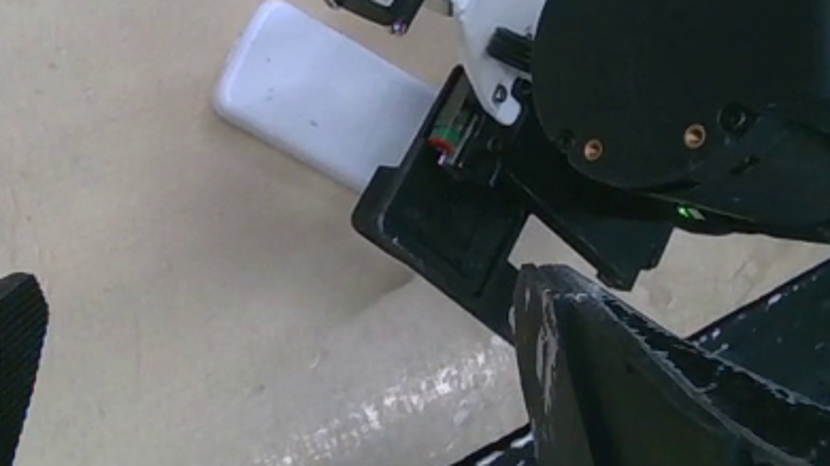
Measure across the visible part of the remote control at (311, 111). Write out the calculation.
Physical size ≈ 5.5 cm
Edges: (288, 153), (353, 41)
Size in pixels = √((353 - 288)² + (153 - 41)²) = 129 px
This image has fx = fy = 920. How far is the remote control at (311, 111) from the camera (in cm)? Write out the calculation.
Depth = focal length × physical size / size in pixels = 920 × 5.5 / 129 = 39.2 cm
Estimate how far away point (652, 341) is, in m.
0.107
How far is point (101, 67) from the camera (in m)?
0.359
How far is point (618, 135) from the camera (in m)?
0.172
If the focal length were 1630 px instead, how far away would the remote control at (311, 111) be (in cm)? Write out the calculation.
Depth = focal length × physical size / size in pixels = 1630 × 5.5 / 129 = 69.5 cm
